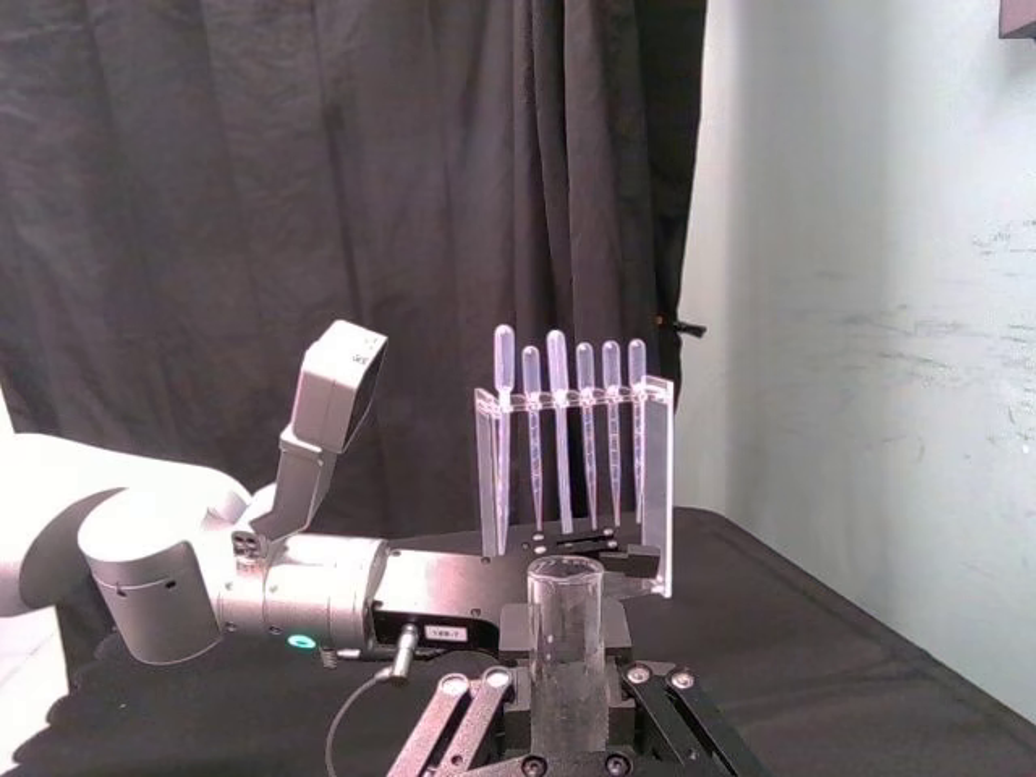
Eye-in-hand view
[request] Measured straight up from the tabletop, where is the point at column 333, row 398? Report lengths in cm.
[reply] Its height is 23.7 cm.
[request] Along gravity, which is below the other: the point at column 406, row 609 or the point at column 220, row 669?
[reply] The point at column 220, row 669 is lower.
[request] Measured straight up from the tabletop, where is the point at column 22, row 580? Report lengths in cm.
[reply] Its height is 14.3 cm.
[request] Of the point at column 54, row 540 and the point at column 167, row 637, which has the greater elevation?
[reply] It's the point at column 54, row 540.
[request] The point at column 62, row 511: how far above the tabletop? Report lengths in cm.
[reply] Its height is 17.2 cm.
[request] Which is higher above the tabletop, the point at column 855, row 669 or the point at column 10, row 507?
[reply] The point at column 10, row 507 is higher.
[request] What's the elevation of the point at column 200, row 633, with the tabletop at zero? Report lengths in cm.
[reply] Its height is 10.9 cm.
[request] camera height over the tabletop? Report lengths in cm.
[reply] The camera is at 27.4 cm.
